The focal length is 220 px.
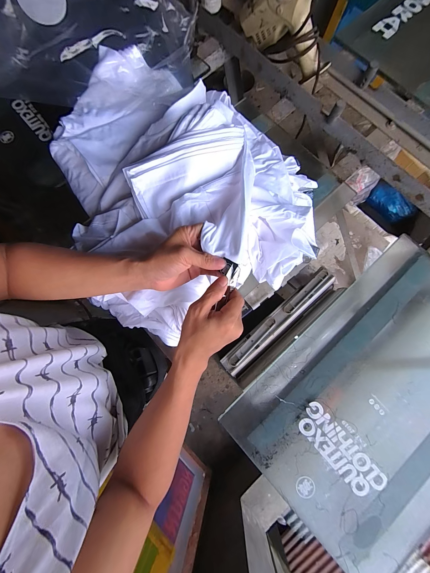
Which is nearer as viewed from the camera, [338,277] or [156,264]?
[156,264]

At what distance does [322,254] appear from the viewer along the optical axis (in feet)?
3.683

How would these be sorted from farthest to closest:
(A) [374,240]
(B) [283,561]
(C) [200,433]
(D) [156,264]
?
(B) [283,561] → (C) [200,433] → (A) [374,240] → (D) [156,264]

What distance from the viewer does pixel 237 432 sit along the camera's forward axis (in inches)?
17.89

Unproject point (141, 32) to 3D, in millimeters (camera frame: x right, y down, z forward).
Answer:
(-160, -549, 480)

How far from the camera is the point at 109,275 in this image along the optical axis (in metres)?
0.319

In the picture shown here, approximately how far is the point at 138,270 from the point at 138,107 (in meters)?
0.425

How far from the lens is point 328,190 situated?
0.563 m

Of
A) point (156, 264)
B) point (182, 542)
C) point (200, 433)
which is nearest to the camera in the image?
point (156, 264)

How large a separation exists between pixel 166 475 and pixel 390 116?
94.7cm

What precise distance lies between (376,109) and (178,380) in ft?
2.758

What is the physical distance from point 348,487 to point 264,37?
1.110m

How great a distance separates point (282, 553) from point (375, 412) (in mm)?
2174

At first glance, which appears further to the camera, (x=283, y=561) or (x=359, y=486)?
(x=283, y=561)

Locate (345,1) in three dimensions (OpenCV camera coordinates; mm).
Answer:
(843, -1840, 1432)

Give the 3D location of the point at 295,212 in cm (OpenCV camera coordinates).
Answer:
(15.7, -14.6, 43.7)

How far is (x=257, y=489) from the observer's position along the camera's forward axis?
98.4cm

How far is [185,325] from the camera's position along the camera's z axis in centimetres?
30.6

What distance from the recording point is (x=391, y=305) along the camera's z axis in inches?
19.63

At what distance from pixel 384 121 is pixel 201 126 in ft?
1.830

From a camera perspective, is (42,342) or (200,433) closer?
(42,342)

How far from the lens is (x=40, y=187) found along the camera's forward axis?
157.5 cm

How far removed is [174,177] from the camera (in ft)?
1.276
